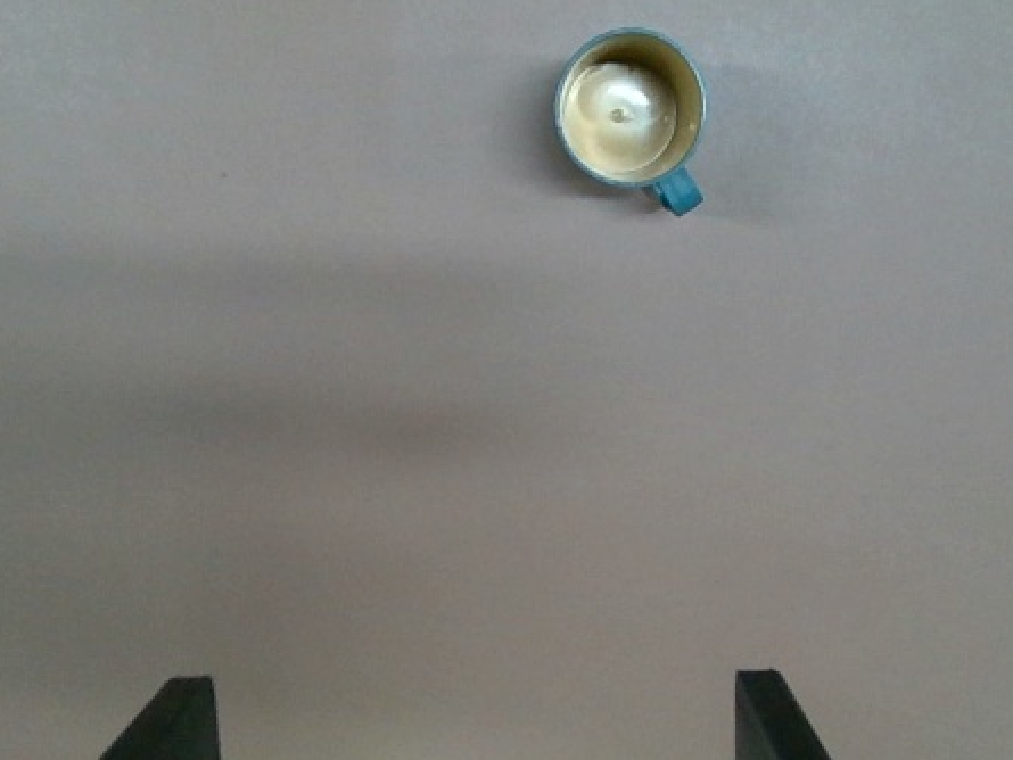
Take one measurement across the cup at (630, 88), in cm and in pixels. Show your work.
Physical size ≈ 9.0 cm
Opposite edges: (628, 188), (632, 29)
Size in pixels = sqrt((632 - 628)^2 + (188 - 29)^2) = 159 px
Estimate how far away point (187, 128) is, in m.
0.571
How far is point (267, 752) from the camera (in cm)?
68.0
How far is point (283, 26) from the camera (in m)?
0.554
